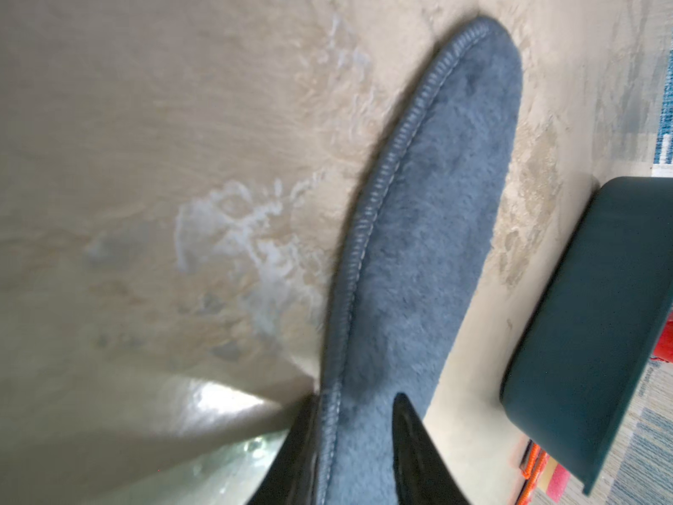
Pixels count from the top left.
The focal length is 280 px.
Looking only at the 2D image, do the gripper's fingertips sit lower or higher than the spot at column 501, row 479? higher
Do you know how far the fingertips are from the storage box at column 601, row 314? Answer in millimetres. 195
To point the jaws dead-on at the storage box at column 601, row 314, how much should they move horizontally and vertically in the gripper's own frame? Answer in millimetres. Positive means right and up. 168, -40
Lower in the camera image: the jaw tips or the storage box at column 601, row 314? the jaw tips
